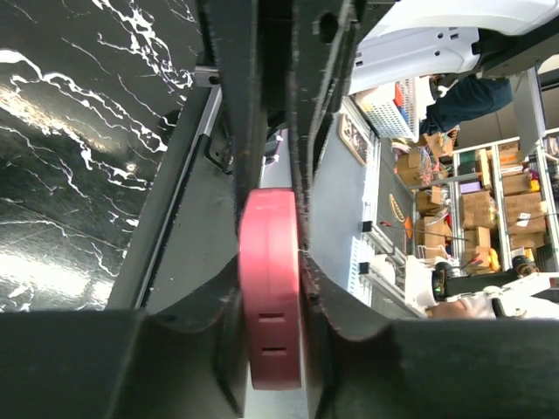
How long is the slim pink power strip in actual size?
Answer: 66 mm.
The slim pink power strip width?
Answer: 16 mm.
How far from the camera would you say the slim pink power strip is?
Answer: 97 mm.
